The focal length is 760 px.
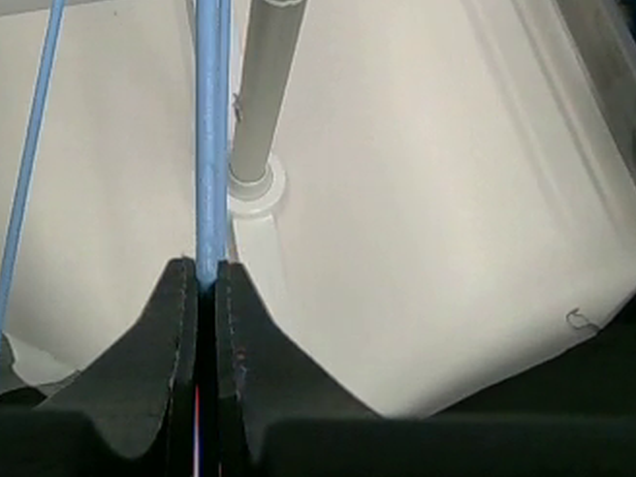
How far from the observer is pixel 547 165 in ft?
1.950

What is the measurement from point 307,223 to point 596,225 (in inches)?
8.47

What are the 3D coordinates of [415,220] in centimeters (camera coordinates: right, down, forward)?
(6.9, -1.4, 56.1)

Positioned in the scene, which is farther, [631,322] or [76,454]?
[631,322]

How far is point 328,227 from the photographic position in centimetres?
54.8

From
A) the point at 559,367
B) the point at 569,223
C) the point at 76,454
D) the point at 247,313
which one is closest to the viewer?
the point at 76,454

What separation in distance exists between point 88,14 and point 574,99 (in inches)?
15.35

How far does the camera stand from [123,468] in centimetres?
4.3

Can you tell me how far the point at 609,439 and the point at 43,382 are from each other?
1.285ft

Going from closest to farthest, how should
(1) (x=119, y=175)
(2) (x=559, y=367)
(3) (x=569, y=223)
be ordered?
(2) (x=559, y=367)
(1) (x=119, y=175)
(3) (x=569, y=223)

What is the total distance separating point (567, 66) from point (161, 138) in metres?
0.329

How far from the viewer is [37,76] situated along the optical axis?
54.4cm

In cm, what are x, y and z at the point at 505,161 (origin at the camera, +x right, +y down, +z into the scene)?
(13.9, -5.9, 58.9)

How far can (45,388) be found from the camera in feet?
1.266

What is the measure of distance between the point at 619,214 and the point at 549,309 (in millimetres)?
98

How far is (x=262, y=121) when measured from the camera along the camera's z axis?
409 mm

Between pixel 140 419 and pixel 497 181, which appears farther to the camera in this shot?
pixel 497 181

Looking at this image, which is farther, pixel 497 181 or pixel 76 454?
pixel 497 181

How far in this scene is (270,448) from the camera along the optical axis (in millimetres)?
42

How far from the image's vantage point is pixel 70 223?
1.688ft

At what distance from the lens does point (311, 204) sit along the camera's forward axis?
551mm

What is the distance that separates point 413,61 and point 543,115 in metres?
0.109

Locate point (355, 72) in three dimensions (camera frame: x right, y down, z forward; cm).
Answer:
(2.8, -13.0, 59.2)
